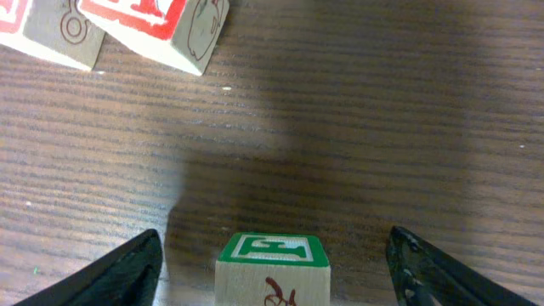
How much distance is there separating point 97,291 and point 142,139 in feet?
0.18

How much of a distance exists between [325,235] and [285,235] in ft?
0.05

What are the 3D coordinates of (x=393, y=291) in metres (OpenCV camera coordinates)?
(0.044, 0.049, 0.096)

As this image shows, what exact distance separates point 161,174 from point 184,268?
0.04m

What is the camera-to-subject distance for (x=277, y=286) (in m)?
0.07

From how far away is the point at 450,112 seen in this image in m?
0.10

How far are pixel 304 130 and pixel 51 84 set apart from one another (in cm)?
10.1

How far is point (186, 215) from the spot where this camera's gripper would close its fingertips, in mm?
33

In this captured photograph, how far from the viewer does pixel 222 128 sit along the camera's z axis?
0.337ft

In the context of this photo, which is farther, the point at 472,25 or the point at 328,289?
the point at 472,25

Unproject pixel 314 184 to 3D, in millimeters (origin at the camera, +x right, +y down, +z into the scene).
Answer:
(16, 12, 100)

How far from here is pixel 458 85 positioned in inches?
3.85

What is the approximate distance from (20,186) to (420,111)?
155mm

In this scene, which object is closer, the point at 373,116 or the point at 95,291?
the point at 95,291

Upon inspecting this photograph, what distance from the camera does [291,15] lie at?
0.10 meters

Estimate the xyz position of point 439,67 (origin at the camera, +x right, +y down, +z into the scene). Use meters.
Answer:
(0.061, -0.030, 0.098)

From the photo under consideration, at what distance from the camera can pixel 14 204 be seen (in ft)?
0.35

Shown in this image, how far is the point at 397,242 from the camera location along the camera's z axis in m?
0.09

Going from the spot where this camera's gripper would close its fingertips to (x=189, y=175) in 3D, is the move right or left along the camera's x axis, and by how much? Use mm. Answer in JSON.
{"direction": "left", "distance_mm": 29}

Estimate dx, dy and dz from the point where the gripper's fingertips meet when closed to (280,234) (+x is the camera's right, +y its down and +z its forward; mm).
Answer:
(4, -5, 5)

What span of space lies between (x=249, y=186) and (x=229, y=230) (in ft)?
0.06

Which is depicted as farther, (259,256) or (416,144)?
(416,144)

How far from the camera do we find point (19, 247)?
10.6 centimetres

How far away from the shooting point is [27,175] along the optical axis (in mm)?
107
